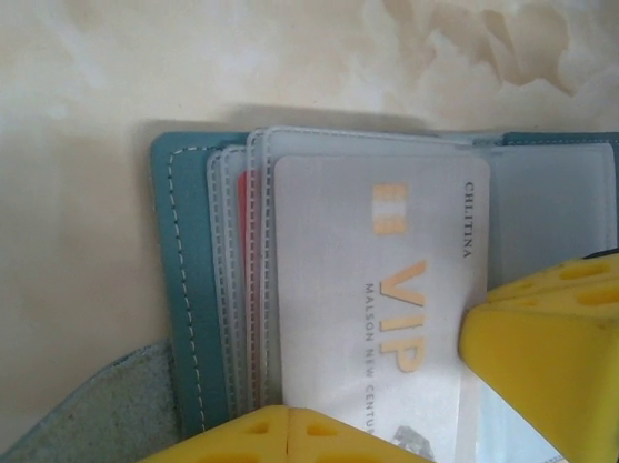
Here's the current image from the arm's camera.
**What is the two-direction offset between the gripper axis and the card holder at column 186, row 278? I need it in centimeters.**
Left: 2.0 centimeters / up: 3.3 centimeters

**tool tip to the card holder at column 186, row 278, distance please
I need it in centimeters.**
3.9 centimeters

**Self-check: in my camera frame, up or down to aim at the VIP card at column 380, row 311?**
Up

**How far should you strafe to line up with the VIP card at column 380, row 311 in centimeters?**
Right: 2.1 centimeters

